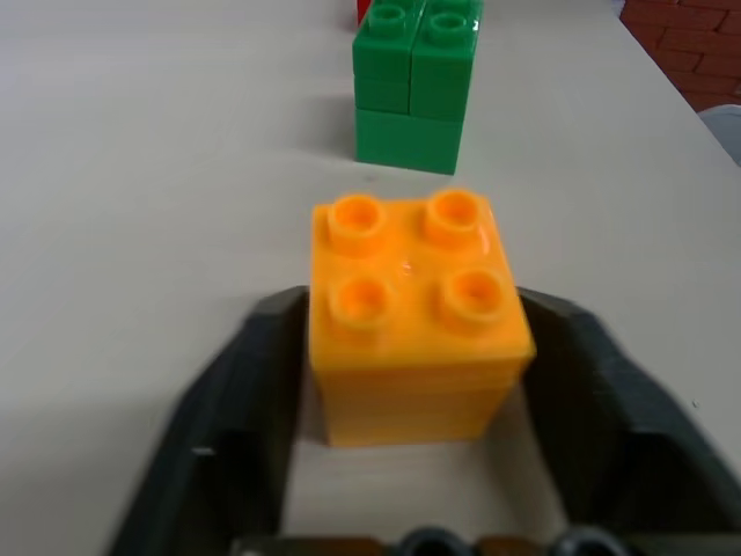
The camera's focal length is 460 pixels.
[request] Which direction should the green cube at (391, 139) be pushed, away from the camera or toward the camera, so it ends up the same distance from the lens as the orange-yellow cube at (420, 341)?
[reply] toward the camera
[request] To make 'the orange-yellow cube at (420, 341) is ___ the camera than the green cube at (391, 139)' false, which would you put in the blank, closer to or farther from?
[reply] farther from
